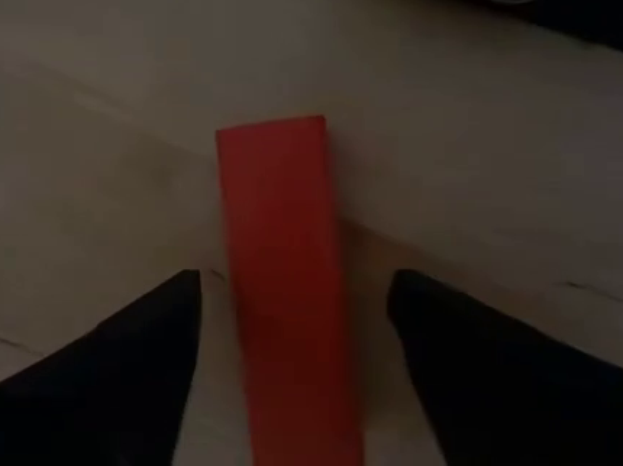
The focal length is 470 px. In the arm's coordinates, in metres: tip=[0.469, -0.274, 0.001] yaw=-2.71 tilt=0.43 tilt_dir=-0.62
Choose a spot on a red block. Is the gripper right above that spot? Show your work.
Red block: pixel (281, 277)
Going straight down, the gripper lands at: (306, 291)
Offset right in the picture ≈ -0.001 m
Offset up in the picture ≈ 0.006 m
Picture right, in the arm's axes = (cos(yaw), sin(yaw)) = (cos(-2.71), sin(-2.71)) = (-0.908, -0.418)
Picture up, in the arm's axes = (-sin(yaw), cos(yaw)) = (0.418, -0.908)
Move = offset right × picture right + offset up × picture up = -0.001 × (-0.908, -0.418) + 0.006 × (0.418, -0.908) = (0.003, -0.005) m
Goal = tip + move = (0.469, -0.274) + (0.003, -0.005) = (0.472, -0.279) m
Length of the move = √(0.003² + (-0.005)²) = 0.006 m
Lined up (within 0.02 m)? 0.006 < 0.02, so yes
